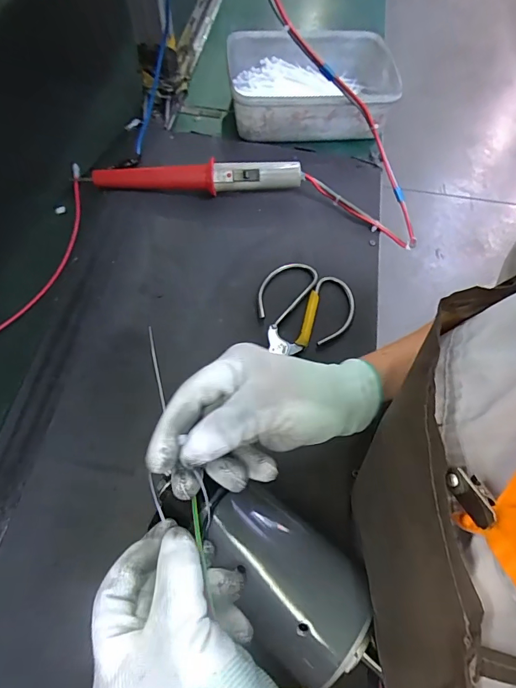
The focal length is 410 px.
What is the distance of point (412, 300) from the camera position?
1.40 metres

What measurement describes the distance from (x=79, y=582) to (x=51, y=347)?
0.716 ft

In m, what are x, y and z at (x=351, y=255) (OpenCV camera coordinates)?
(0.111, -0.104, 0.480)

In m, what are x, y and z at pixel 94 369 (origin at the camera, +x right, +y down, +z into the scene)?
(-0.161, 0.025, 0.401)

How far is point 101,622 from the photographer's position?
22.0 cm

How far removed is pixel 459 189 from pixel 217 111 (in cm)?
129.3

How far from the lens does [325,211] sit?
0.50m

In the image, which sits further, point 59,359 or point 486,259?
point 486,259

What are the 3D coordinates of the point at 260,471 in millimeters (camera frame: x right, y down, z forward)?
(2, 84, 268)

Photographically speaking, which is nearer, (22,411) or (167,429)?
(167,429)

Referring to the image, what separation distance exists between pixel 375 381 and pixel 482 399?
93 mm

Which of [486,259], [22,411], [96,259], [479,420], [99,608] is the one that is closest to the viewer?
[479,420]

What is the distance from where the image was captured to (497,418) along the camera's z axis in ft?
0.62

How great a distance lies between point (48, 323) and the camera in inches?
16.64

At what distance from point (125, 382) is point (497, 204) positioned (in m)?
1.64

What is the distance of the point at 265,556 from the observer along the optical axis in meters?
0.29

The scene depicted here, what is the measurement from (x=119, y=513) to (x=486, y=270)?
1.49m

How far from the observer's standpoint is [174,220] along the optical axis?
0.50 metres

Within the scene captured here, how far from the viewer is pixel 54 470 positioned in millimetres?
352

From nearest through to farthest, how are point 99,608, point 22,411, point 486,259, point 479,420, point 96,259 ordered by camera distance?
point 479,420
point 99,608
point 22,411
point 96,259
point 486,259

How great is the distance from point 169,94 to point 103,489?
1.710 feet

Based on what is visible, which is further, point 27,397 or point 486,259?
point 486,259

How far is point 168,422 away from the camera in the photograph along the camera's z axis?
0.805 feet
